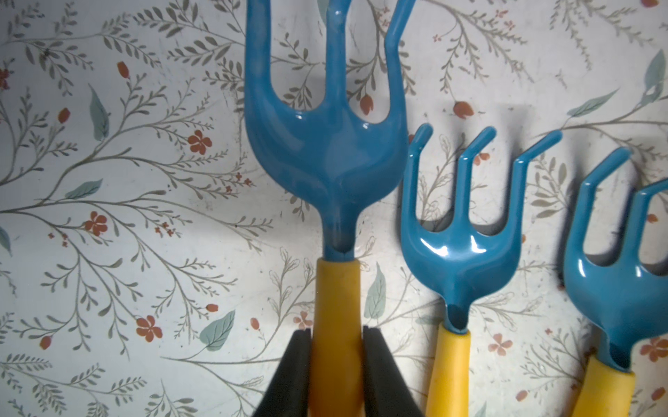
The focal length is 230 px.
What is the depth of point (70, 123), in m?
0.153
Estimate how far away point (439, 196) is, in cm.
14.5
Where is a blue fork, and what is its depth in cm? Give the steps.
Pixel: (464, 264)
Endpoints: (401, 243), (509, 279)
Size in pixels = √((509 - 401)² + (279 - 243)²) = 114 px
Real size ≈ 6.4 cm
Distance = focal length · real size / size in pixels = 230 · 6.4 / 114 = 12.9 cm
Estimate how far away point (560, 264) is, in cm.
14.5
